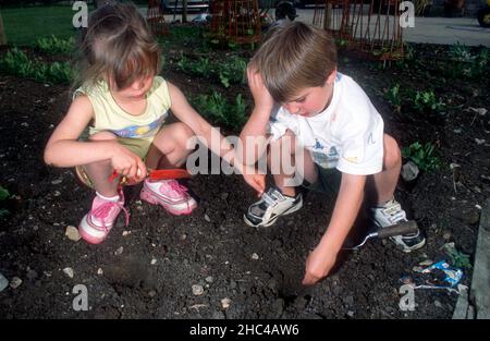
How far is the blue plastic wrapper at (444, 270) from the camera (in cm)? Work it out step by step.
Opposite edges: (426, 266), (460, 282)
Actual size ≈ 17.3 cm
Size in the image = sqrt((460 - 426)^2 + (282 - 266)^2) = 38 px
Focal length ≈ 440 px
Depth = focal length * actual size / size in the image = 440 * 17.3 / 38 = 200.3 cm
